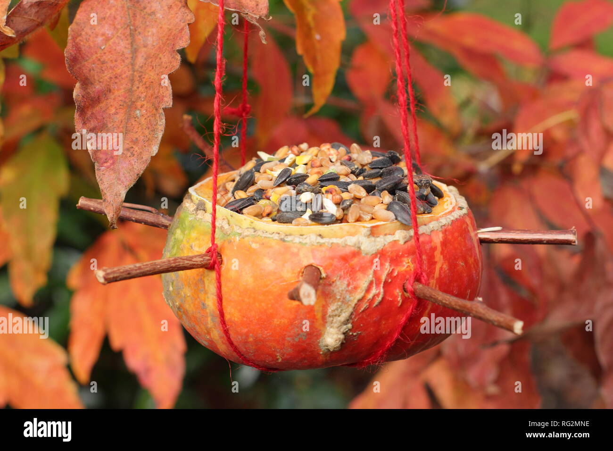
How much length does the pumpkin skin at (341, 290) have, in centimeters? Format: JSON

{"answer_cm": 13.9}

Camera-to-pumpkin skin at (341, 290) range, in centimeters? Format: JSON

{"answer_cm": 41.1}

